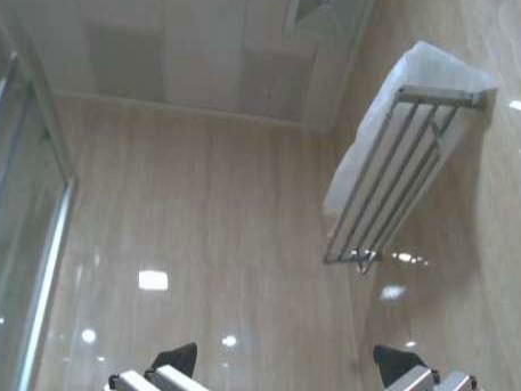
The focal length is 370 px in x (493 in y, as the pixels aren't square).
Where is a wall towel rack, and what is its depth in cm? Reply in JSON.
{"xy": [400, 170], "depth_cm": 93.0}
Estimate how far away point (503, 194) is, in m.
0.731
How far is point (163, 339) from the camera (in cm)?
122.8
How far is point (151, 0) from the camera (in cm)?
134.6
